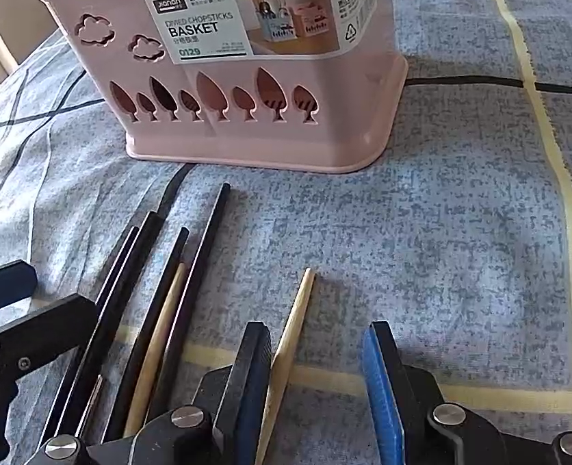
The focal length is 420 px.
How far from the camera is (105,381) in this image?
0.14m

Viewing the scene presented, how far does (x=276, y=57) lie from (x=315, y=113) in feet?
0.09

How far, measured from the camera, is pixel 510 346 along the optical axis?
111mm

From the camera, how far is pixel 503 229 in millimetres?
135

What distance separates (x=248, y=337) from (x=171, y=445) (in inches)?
1.79

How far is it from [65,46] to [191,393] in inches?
17.67

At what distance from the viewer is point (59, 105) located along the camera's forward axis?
299 millimetres

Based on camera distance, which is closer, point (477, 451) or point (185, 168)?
point (477, 451)

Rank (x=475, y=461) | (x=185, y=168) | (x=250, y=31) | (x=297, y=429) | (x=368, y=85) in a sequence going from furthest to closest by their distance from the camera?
(x=185, y=168) > (x=368, y=85) > (x=250, y=31) > (x=297, y=429) > (x=475, y=461)

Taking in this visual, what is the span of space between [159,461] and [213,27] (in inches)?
5.41

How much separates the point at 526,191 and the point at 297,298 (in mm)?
95

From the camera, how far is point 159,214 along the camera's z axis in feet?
0.61

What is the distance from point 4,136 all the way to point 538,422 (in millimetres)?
405

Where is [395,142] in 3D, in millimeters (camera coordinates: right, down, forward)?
(47, -39, 176)

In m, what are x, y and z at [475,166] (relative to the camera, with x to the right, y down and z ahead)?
(0.075, -0.027, 0.154)

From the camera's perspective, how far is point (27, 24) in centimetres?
107.8

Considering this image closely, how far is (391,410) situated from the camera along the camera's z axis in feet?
0.27

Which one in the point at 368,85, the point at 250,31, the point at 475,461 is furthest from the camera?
the point at 368,85

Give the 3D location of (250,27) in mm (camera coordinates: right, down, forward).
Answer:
(-13, -72, 135)

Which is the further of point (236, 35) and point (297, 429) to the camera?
point (236, 35)

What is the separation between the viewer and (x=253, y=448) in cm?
7.9

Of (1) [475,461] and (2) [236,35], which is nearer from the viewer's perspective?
(1) [475,461]

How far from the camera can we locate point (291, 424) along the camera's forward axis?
117 mm
